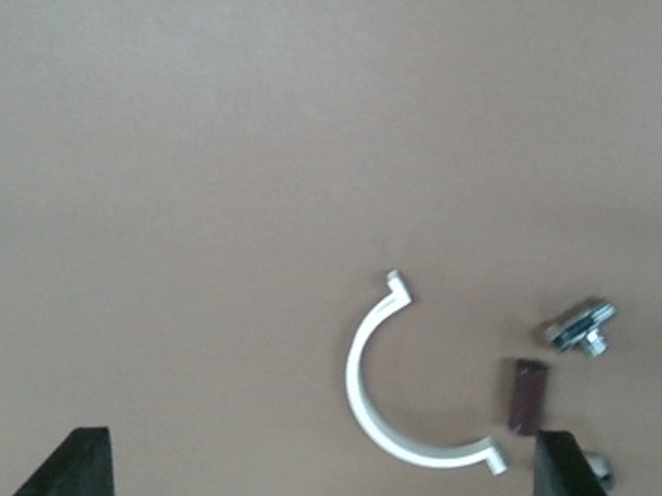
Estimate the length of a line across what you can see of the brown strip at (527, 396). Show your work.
Real span ≈ 6.3 cm
Endpoints: (522, 433), (533, 362)
Span in the image = sqrt((533 - 522)^2 + (433 - 362)^2) = 72 px
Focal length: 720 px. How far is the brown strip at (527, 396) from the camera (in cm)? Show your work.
Depth = focal length * real span / span in the image = 720 * 6.3 / 72 = 63.0 cm
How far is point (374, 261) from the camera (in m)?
0.636
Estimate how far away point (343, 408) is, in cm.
65.5
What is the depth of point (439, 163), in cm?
62.0
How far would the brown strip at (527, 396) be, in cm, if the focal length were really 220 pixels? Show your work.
Depth = focal length * real span / span in the image = 220 * 6.3 / 72 = 19.2 cm
